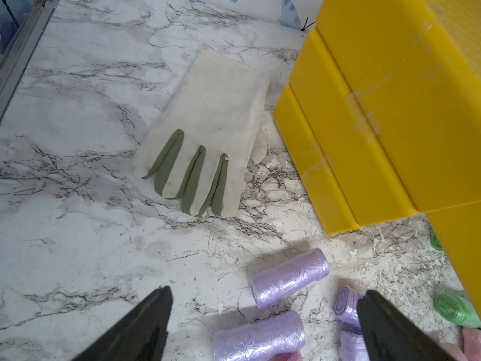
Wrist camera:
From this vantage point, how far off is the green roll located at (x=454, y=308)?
29.5 cm.
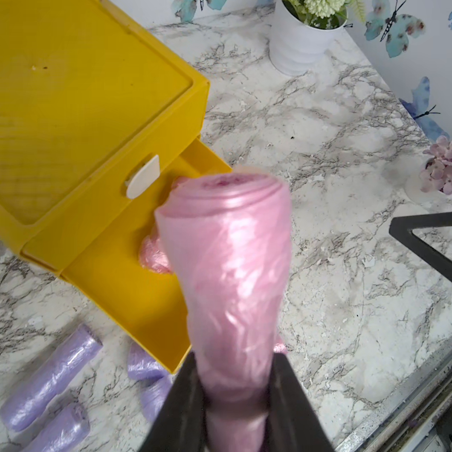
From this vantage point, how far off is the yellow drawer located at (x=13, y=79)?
20.8 cm.
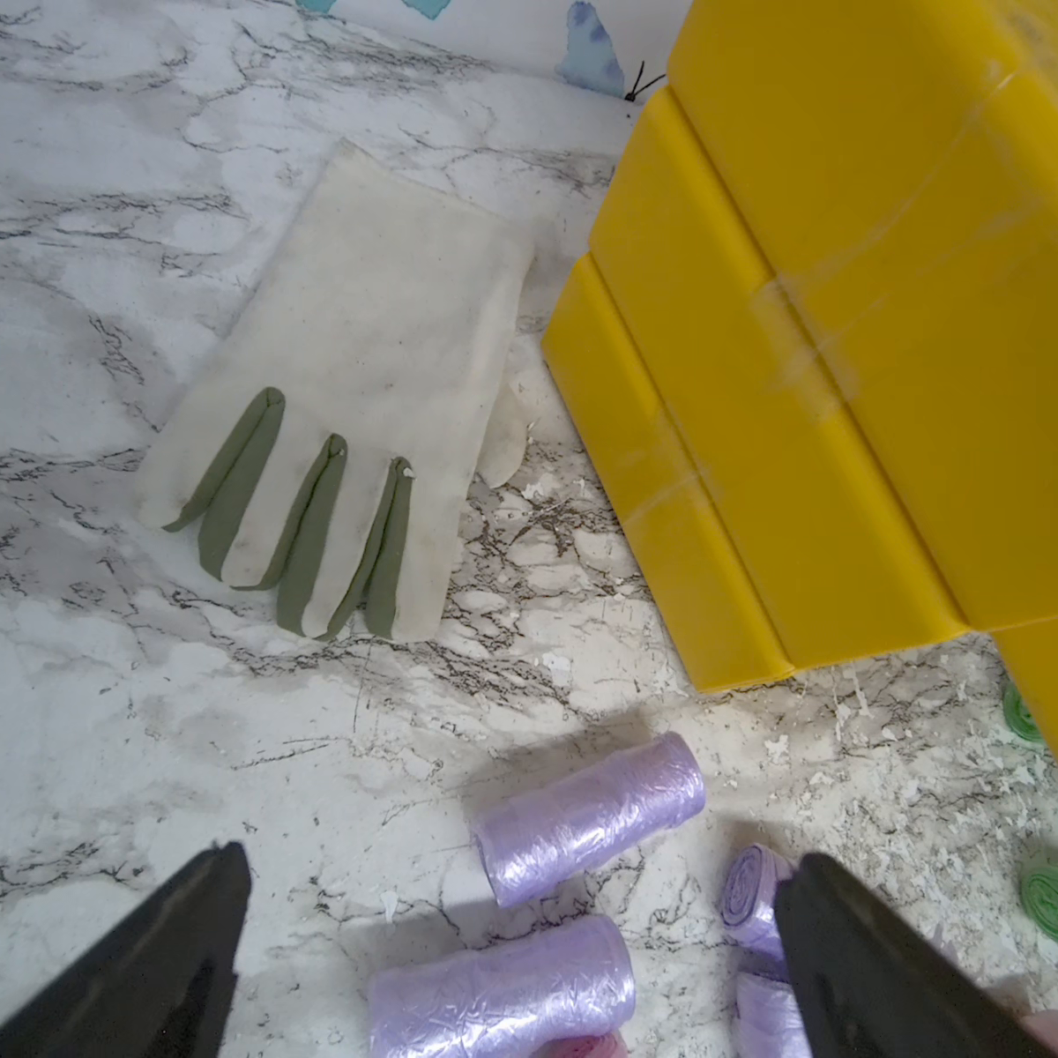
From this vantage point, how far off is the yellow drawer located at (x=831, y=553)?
20.1 cm.
